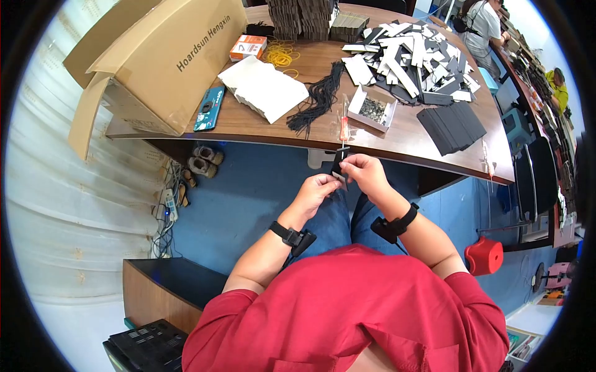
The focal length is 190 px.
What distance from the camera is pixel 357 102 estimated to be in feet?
1.405

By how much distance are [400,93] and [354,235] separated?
0.462 m

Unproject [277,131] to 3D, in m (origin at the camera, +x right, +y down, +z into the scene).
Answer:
(-0.048, -0.115, 0.445)

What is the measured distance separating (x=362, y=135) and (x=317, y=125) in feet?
0.353

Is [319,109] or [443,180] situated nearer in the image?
[319,109]

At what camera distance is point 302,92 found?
45.5 cm

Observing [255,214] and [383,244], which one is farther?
[255,214]

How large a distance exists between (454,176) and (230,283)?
134.5 centimetres

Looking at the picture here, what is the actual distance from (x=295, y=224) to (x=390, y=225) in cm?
20.2

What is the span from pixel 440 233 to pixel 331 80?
18.02 inches

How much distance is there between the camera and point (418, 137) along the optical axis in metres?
0.405

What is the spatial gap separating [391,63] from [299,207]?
0.468 metres

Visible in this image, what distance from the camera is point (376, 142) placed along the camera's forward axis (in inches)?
16.13

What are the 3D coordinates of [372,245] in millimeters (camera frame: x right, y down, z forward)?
(222, 192, 512)

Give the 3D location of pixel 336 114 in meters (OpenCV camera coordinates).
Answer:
(0.096, -0.161, 0.443)

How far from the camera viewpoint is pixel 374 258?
27.6 cm

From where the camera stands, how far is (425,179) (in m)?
1.086

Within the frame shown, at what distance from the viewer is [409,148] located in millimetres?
398

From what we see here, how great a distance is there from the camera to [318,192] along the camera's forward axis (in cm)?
40.3

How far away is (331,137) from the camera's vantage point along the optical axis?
16.73 inches

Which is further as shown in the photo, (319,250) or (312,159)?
(312,159)
